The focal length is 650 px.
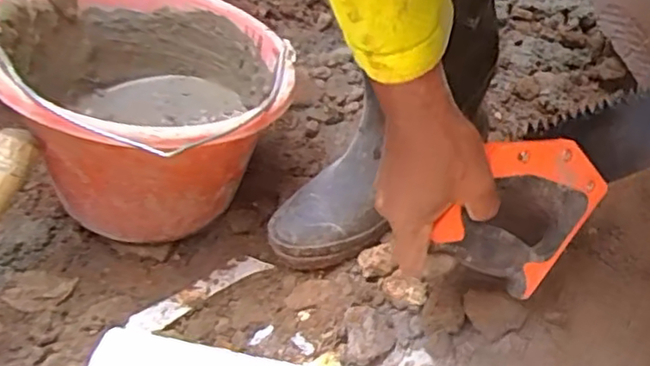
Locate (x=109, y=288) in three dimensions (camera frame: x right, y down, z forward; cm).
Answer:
(-19.0, 9.9, 63.3)

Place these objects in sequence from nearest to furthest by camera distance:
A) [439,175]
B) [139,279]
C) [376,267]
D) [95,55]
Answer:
1. [439,175]
2. [376,267]
3. [139,279]
4. [95,55]

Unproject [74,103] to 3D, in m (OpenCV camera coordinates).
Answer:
(-0.234, -0.074, 0.692)

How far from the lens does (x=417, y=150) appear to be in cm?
42.4

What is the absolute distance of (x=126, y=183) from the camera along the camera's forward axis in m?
0.560

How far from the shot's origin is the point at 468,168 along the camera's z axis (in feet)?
1.383

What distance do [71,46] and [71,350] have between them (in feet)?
0.940

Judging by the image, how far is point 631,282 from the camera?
55.6 centimetres

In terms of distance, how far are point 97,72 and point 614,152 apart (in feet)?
1.657

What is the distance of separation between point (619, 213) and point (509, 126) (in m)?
0.161

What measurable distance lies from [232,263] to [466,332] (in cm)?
23.9

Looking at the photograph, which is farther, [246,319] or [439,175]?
[246,319]

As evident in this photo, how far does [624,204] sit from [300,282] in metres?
0.333

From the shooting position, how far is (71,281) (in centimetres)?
63.8

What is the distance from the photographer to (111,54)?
705 mm

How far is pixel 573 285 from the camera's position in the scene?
549 mm

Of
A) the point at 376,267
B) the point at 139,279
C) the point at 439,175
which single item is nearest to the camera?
the point at 439,175

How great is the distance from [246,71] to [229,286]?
0.217 m

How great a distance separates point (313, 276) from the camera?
2.004 ft

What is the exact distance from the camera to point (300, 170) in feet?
2.368

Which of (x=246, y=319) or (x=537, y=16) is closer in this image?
(x=246, y=319)

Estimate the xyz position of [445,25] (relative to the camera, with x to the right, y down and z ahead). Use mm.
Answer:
(77, -98, 402)

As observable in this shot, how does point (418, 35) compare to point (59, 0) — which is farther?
point (59, 0)
